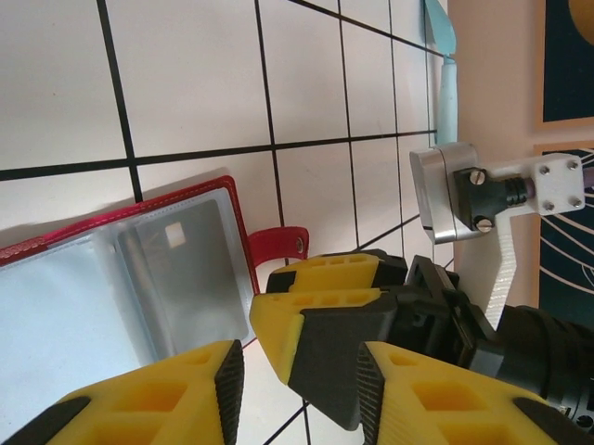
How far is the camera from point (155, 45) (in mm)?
178

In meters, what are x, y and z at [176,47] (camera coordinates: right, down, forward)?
(-0.061, -0.091, 0.187)

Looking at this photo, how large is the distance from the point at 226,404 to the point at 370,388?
0.032 metres

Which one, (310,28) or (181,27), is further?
(310,28)

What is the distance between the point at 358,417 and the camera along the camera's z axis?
6.07 inches

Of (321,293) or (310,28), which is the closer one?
(321,293)

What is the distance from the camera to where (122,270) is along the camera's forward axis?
164 mm

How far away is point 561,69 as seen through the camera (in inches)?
19.54

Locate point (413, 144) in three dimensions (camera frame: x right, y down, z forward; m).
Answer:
(0.140, -0.096, 0.434)

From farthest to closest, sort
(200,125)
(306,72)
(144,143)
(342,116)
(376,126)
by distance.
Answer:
(376,126) → (342,116) → (306,72) → (200,125) → (144,143)

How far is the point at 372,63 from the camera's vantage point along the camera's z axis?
13.71 inches

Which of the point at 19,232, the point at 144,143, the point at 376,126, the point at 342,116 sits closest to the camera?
the point at 19,232

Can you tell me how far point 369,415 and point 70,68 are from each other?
16.8cm

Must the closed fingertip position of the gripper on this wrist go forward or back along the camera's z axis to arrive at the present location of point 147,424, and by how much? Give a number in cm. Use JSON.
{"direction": "back", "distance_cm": 3.7}

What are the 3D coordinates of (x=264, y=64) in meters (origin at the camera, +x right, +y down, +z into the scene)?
(-0.020, -0.104, 0.237)

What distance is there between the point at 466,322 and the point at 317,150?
176mm

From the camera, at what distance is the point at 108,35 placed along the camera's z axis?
161mm

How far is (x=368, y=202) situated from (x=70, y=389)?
0.277m

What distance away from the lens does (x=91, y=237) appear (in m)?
0.153

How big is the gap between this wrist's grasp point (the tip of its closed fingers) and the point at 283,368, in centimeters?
6.9

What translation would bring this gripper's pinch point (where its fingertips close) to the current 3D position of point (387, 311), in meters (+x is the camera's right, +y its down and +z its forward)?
(0.035, 0.000, 0.049)

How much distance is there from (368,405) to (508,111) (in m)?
0.585

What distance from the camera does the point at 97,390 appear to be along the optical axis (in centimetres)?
6.6

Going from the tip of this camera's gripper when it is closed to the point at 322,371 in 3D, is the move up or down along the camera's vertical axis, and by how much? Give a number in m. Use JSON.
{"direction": "down", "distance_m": 0.027}

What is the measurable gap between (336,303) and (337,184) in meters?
0.169

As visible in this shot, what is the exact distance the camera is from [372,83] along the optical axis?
1.149 feet

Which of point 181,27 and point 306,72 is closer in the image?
point 181,27
